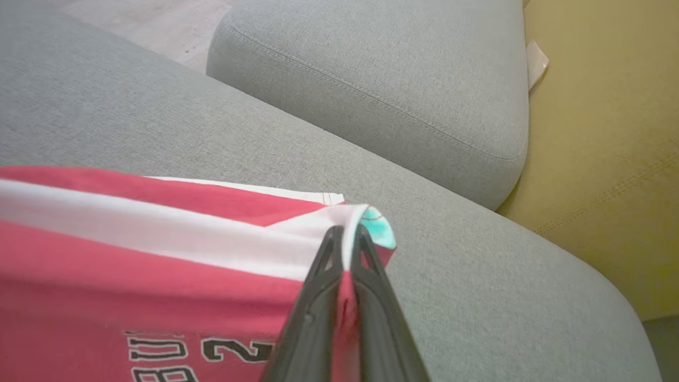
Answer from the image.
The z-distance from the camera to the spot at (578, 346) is 228 mm.
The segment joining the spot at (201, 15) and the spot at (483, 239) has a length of 1167 mm.
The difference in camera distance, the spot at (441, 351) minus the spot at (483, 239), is -83 mm.
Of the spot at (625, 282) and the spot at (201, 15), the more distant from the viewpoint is the spot at (201, 15).
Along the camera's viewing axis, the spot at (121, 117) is 238 mm out.
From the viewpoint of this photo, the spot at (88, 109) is 234 mm away.
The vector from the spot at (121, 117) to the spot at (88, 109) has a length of 27 mm.
